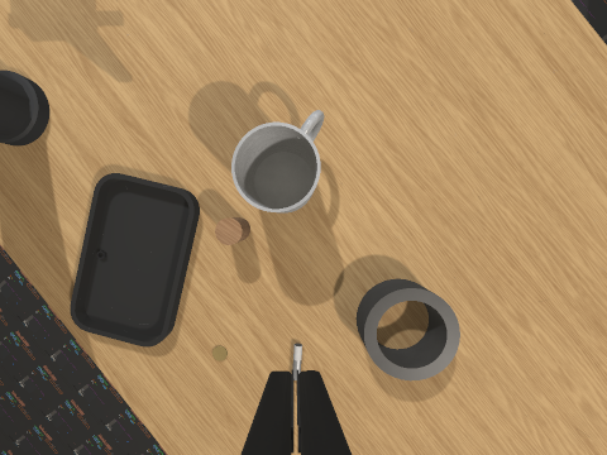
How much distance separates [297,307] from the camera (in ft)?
1.262

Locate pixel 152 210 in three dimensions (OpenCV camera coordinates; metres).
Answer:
(-0.196, -0.022, 0.375)

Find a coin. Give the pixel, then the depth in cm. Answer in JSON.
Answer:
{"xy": [219, 353], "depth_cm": 38.4}

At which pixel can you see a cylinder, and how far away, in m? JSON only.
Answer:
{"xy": [232, 230], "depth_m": 0.326}

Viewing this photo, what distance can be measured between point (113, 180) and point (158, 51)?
6.82 inches

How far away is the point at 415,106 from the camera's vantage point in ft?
1.232

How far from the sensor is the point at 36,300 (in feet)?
3.762

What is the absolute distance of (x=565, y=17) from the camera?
37.3 cm

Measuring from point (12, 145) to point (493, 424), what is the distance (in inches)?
28.20

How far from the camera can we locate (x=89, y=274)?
1.229 ft

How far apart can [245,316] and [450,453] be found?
312 mm

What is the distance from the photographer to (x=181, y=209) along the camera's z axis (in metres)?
0.375

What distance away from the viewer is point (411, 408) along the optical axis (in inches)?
15.40

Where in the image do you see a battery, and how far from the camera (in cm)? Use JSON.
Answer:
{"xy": [297, 359], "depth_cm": 37.7}

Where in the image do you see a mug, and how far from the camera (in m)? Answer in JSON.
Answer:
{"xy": [278, 164], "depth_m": 0.373}

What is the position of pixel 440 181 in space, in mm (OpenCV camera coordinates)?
(166, -56, 380)

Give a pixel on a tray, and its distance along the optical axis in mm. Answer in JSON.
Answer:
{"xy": [134, 259], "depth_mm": 377}

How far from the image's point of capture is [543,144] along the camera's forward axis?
1.243ft

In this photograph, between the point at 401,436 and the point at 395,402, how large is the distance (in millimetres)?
45
